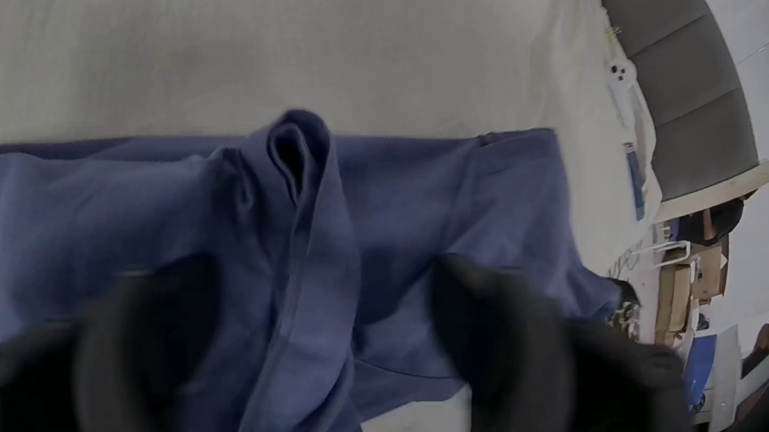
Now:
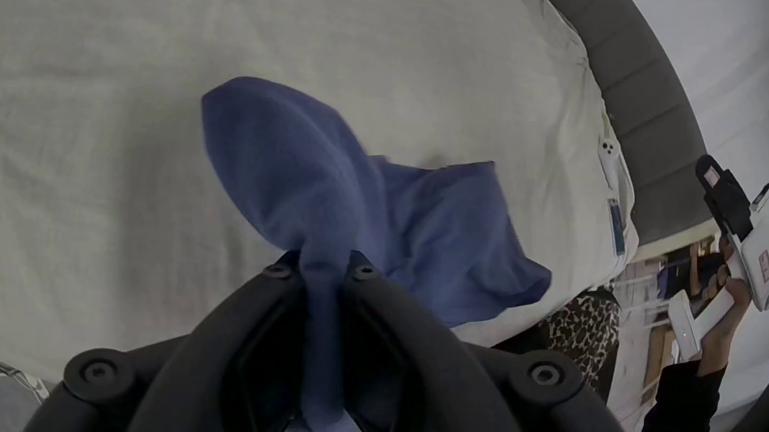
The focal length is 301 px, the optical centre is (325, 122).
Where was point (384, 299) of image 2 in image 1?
on the gripper
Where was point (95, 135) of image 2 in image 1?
out of view
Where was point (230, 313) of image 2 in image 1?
on the gripper
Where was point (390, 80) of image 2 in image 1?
out of view
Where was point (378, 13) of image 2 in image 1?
out of view
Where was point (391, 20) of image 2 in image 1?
out of view
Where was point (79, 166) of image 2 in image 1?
out of view
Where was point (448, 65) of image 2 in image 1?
out of view
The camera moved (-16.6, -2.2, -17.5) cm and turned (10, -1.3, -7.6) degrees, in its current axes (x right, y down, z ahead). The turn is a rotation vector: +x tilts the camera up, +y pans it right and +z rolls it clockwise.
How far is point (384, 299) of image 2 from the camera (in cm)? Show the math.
Match in image 1: it moves with the camera, so can't triangulate
Depth ≈ 7.4 cm
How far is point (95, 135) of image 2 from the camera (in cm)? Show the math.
Match in image 1: out of view, so can't triangulate
Depth ≈ 19.5 cm
